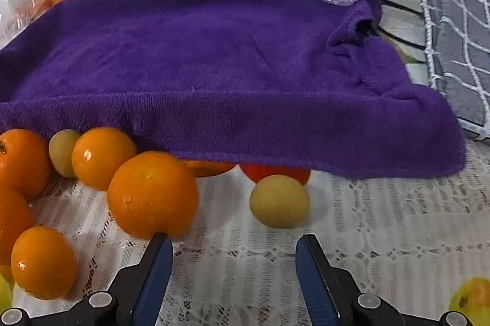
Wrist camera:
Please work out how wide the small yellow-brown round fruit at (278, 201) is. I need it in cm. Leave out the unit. 2.6
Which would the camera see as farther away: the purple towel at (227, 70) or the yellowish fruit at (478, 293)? purple towel
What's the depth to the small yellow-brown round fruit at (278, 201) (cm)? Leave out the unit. 12.9
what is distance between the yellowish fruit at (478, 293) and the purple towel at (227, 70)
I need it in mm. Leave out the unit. 206
